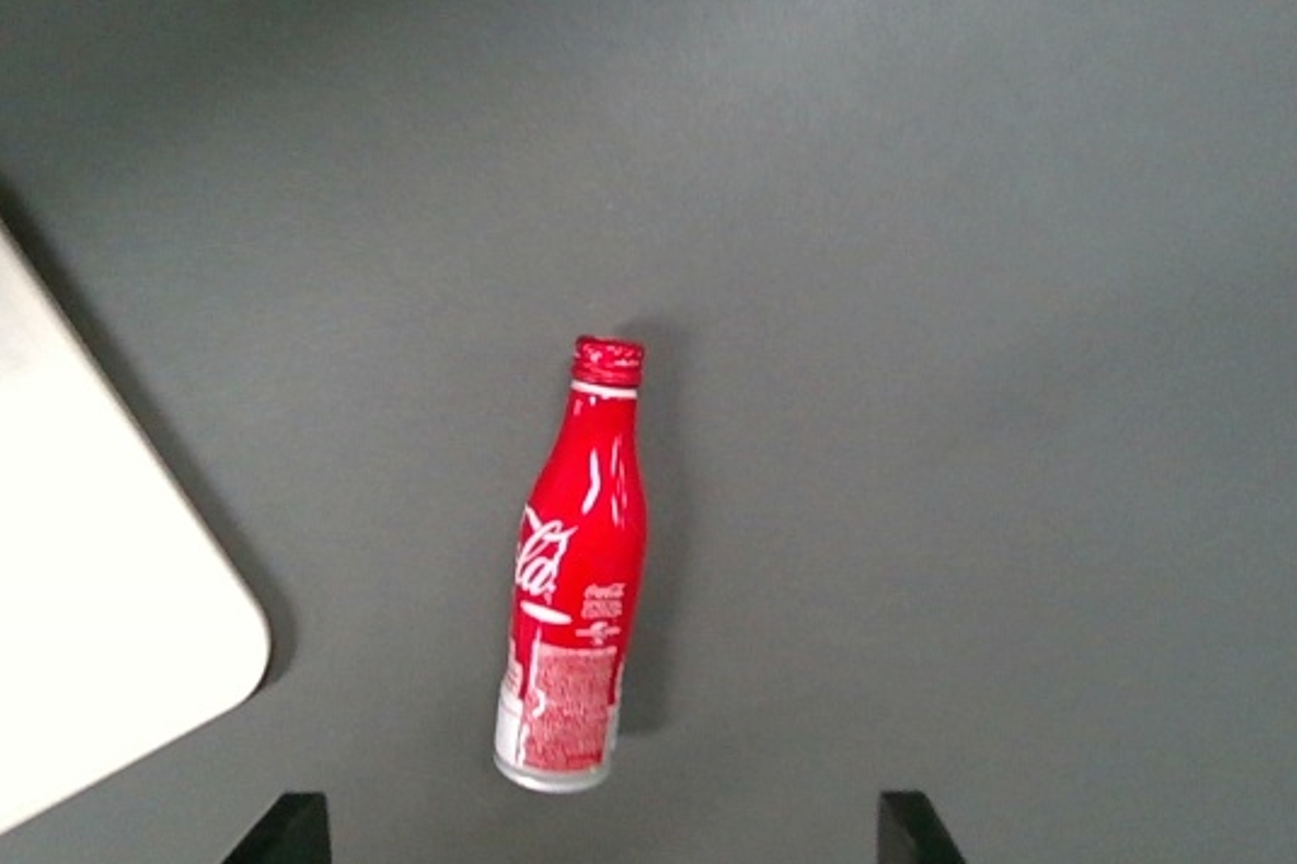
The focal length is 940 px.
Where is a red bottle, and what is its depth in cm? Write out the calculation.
Position in the image: (584, 514)
Edges: (551, 789), (607, 340)
Apparent size = sqrt((607 - 551)^2 + (789 - 340)^2) = 452 px
Actual size ≈ 17.7 cm
Distance = focal length * actual size / apparent size = 940 * 17.7 / 452 = 36.8 cm
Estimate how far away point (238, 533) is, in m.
0.403
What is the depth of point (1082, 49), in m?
0.367
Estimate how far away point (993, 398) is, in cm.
39.4
